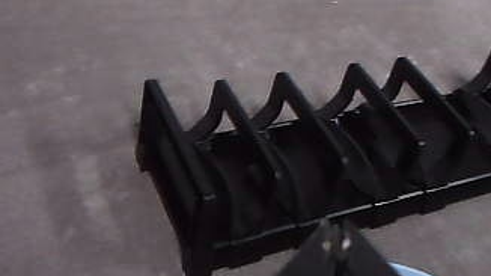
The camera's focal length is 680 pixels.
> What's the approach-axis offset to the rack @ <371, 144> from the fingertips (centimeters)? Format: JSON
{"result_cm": 39.2}
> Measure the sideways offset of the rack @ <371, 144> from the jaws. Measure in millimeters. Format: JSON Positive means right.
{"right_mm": 28}
